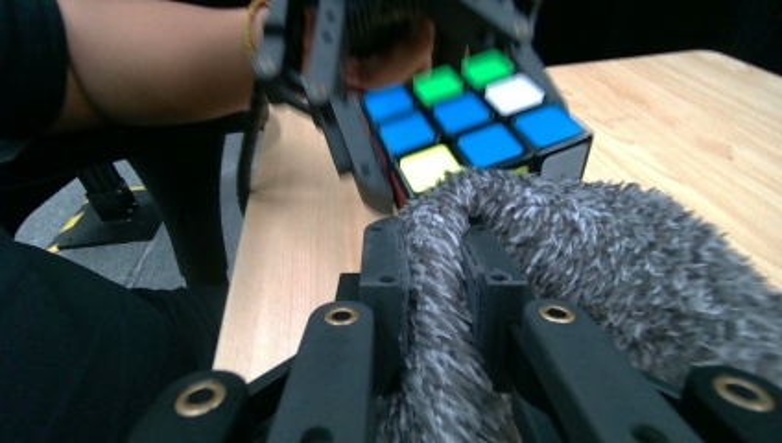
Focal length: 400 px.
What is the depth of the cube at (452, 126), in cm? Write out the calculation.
True size ≈ 6.2 cm
Opposite edges: (374, 138), (565, 109)
Apparent size = sqrt((565 - 374)^2 + (138 - 109)^2) = 193 px
Distance from the camera = focal length * true size / apparent size = 400 * 6.2 / 193 = 12.8 cm
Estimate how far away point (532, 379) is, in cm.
6.1
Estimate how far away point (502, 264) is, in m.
0.076
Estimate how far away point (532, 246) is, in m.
0.085
